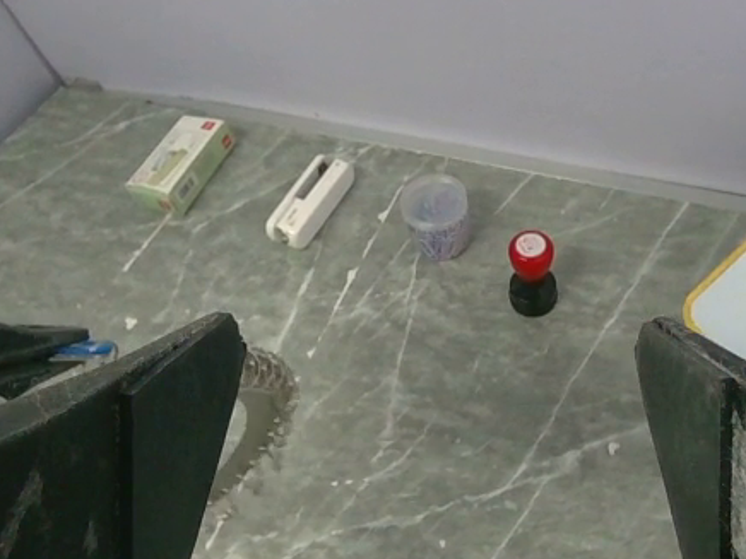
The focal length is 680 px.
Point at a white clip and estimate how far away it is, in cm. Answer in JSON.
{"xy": [293, 224], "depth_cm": 63.1}
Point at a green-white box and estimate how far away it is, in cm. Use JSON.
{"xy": [168, 182], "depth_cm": 67.2}
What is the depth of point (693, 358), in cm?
11.3
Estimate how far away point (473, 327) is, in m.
0.57
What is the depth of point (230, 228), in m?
0.67
